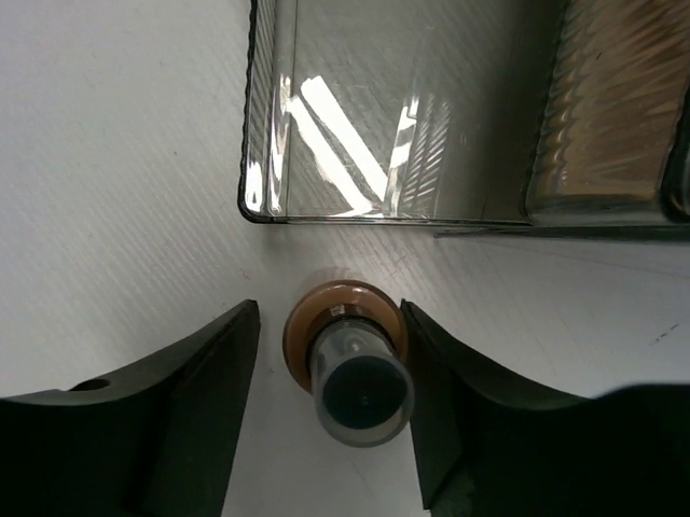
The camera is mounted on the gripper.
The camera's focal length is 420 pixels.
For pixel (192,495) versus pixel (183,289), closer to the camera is pixel (192,495).
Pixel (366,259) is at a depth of 0.17 meters.
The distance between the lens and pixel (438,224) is 0.17 meters.
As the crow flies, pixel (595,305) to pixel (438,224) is 0.08 meters.
